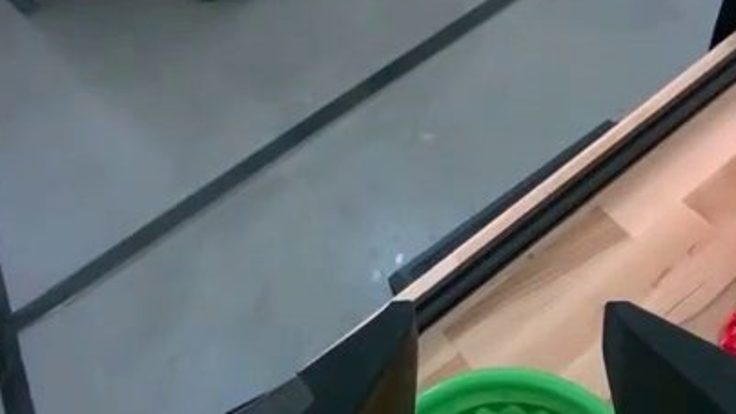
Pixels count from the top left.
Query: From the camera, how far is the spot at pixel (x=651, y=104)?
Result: 0.51m.
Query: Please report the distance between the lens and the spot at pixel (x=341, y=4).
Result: 2.14m.
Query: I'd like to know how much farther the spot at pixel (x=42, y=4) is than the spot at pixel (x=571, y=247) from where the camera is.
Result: 2.23m.
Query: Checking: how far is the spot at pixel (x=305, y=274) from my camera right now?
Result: 1.58m.
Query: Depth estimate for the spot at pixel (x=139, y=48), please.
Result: 2.35m.
